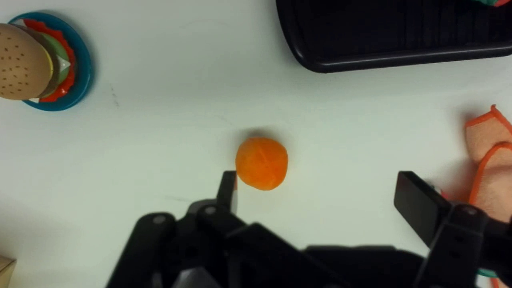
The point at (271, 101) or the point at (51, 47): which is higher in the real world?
the point at (51, 47)
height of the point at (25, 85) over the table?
6.2cm
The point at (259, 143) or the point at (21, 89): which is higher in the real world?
the point at (21, 89)
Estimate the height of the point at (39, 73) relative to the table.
5.8cm
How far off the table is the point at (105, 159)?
0.0cm
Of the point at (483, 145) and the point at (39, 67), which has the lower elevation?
the point at (483, 145)
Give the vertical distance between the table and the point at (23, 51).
6.5cm
